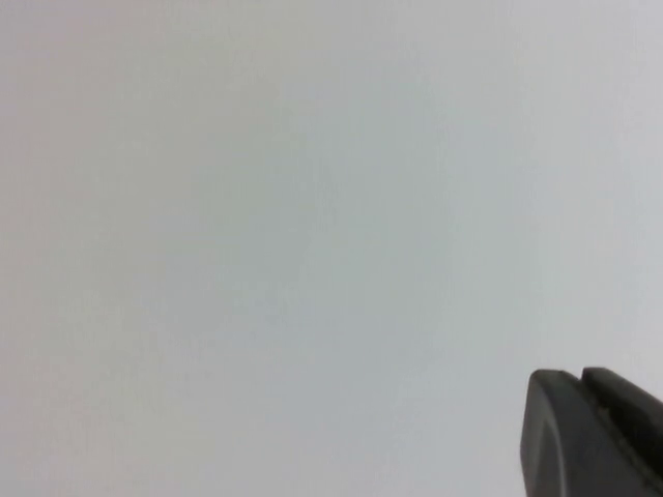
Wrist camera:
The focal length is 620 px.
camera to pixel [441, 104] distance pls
38.8 cm
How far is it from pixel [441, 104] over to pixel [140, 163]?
19.2 cm
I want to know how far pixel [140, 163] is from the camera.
39.6 cm
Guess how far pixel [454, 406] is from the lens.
41.6 cm
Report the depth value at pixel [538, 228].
39.9 cm
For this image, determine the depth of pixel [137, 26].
38.4 cm
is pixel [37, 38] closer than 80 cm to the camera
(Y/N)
Y
